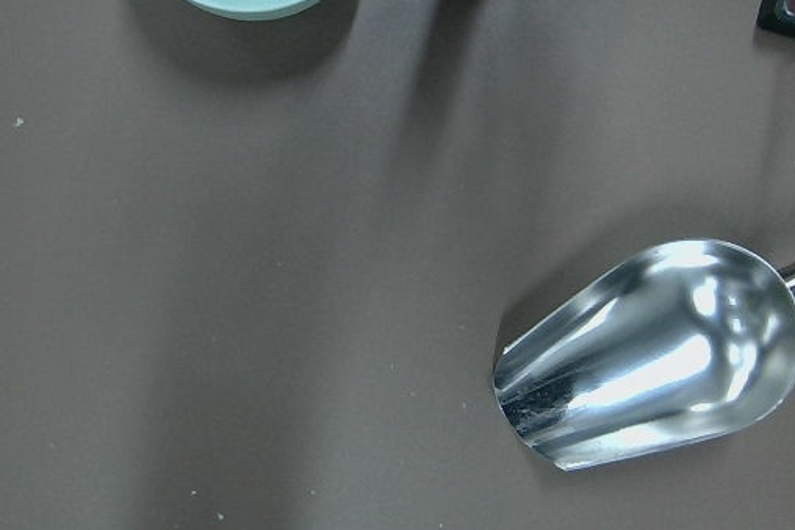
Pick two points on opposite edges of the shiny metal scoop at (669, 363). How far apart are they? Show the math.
True size ~ 9.9 cm
Endpoints: (641, 253), (689, 443)
Size in the image = sqrt((689 - 641)**2 + (443 - 253)**2) = 196 px
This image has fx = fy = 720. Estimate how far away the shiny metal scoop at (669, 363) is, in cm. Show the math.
Distance from the camera = focal length * true size / size in the image = 720 * 9.9 / 196 = 36.4 cm
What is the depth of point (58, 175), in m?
0.410
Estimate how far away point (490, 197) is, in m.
0.402
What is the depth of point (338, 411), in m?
0.393
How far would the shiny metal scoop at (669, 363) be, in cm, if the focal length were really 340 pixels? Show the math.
Distance from the camera = focal length * true size / size in the image = 340 * 9.9 / 196 = 17.2 cm
